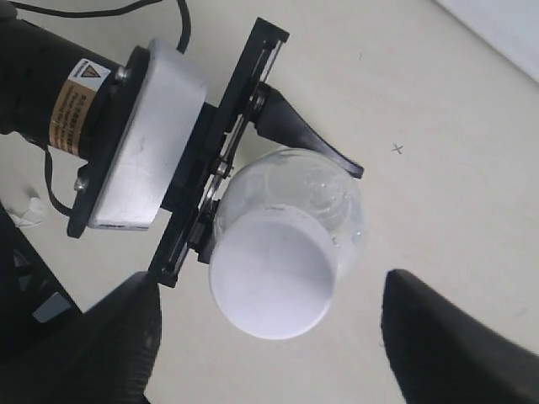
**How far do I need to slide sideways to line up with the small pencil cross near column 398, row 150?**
right 10.6 cm

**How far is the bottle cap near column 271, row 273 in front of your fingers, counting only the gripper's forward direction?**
approx. 0.8 cm

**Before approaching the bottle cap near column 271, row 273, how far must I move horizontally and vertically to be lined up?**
left 0.1 cm, up 0.5 cm

